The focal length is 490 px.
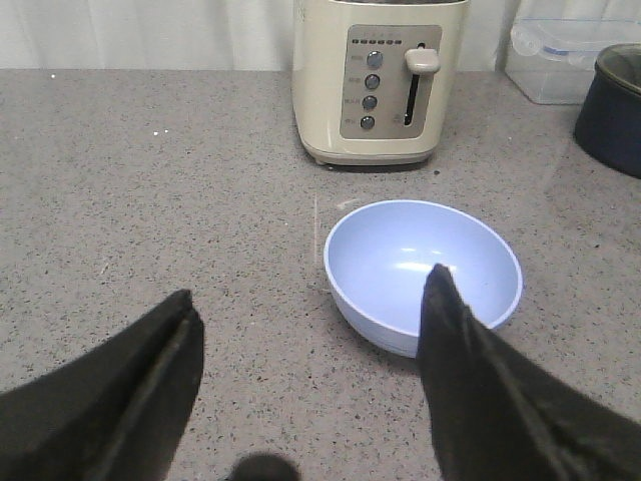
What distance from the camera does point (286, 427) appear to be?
0.980ft

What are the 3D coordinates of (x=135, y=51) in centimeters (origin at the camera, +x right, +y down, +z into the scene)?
(-25.6, -23.0, 68.4)

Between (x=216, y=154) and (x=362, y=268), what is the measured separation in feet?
0.772

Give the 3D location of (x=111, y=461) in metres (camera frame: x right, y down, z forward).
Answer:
(-0.031, 0.036, 0.073)

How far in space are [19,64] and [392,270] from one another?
61.0 cm

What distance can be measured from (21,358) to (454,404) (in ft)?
1.082

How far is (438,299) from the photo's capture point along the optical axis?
0.108 metres

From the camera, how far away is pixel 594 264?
42.1cm

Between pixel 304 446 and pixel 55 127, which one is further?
pixel 55 127

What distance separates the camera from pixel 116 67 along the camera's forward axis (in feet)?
2.282

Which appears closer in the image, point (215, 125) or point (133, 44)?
point (215, 125)

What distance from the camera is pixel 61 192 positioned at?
47.1 cm

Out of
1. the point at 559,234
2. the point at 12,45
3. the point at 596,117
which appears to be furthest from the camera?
the point at 12,45

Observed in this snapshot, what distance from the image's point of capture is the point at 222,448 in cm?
28.7

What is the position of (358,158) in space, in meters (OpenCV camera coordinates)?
(0.037, -0.060, 0.498)

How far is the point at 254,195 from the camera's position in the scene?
47.8cm

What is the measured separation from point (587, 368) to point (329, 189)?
265mm

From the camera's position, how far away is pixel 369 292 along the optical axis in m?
0.376

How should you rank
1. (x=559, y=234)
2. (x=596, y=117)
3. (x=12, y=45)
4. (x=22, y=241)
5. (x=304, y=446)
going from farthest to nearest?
(x=12, y=45) > (x=596, y=117) > (x=559, y=234) > (x=22, y=241) > (x=304, y=446)

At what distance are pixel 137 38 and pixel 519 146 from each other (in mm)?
516

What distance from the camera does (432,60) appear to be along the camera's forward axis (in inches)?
16.29

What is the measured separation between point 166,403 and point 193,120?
53.7 centimetres

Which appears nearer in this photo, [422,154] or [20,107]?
[422,154]
